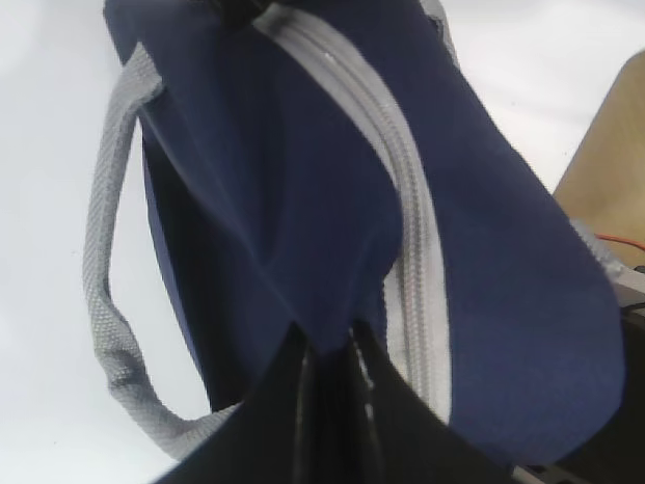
Q: I need the actual distance from the spot at pixel (47, 15) to the spot at pixel (360, 328), not the on-screen one. Measure in cm. No need to be exact. Answer in JSON.
A: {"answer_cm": 40}
Q: I need the actual distance from the spot at pixel (614, 224) to the spot at pixel (35, 199), not the on-screen one. Measure in cm. No need to be exact. Answer in JSON.
A: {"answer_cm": 106}
Q: I need the actual distance from the spot at pixel (351, 317) to the spot at pixel (522, 97), not the on-screen one. Measure in cm. No need to be exact. Answer in JSON.
A: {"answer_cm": 35}
Q: What is the depth value of the spot at pixel (351, 317), in cm? No need to be exact. Answer in JSON.
A: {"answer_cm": 12}
Q: Between the spot at pixel (360, 328) and the spot at pixel (576, 129), which is at greater depth? Answer in JSON.
A: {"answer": "spot at pixel (576, 129)"}
Q: Guess how far the spot at pixel (522, 97) is from the lens. Measure in cm. No need to be exact. Answer in JSON.
A: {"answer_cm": 40}
